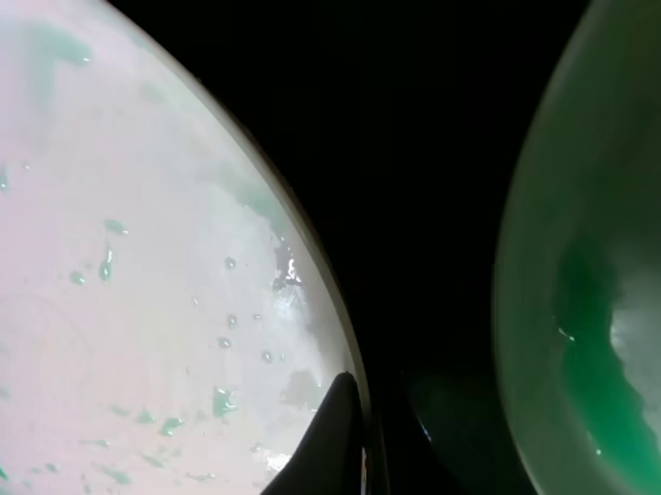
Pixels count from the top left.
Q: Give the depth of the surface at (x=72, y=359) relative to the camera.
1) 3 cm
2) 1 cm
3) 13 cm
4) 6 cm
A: 3
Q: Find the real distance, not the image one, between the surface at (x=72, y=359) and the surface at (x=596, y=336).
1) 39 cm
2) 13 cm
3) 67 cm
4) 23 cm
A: 2
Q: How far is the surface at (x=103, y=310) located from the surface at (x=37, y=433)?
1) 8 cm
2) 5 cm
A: 2
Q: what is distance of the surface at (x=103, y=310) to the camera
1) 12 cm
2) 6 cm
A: 1
